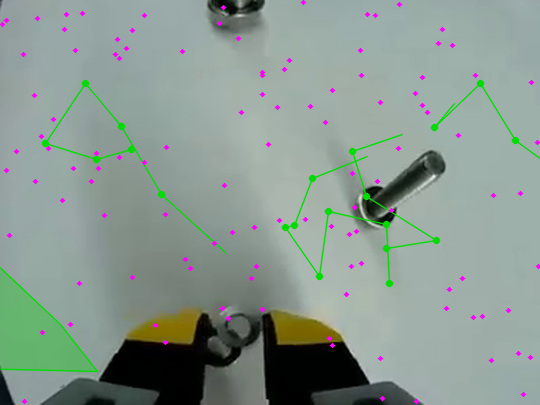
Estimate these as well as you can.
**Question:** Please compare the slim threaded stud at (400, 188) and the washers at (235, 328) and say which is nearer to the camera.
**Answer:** the slim threaded stud

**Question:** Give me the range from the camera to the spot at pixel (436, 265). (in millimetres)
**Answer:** approximately 137 mm

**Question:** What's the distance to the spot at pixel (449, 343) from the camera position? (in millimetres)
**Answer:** approximately 126 mm

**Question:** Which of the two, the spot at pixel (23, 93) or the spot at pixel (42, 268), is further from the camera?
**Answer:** the spot at pixel (23, 93)

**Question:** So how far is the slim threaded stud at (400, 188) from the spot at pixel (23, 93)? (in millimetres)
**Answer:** approximately 238 mm

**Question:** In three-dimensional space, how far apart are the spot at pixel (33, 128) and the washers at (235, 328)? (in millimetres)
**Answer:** approximately 171 mm

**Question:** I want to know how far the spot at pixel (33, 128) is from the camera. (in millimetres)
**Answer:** approximately 145 mm

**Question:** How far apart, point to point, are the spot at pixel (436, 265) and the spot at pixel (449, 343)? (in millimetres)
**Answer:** approximately 43 mm

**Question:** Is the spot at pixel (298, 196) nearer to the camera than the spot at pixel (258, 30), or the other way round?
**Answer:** the spot at pixel (298, 196)

